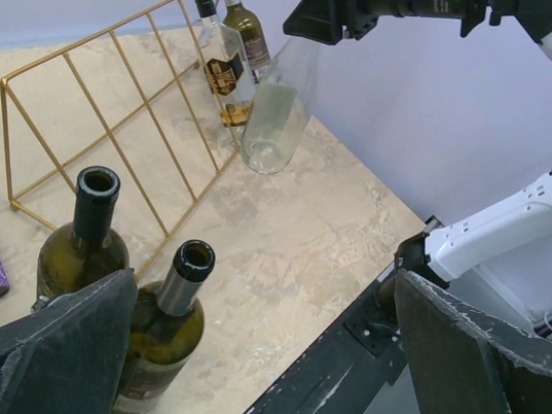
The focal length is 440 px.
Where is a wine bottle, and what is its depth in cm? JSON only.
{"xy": [225, 68], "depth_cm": 73.7}
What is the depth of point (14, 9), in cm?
73.9
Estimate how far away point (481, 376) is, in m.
0.09
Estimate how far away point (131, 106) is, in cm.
78.9
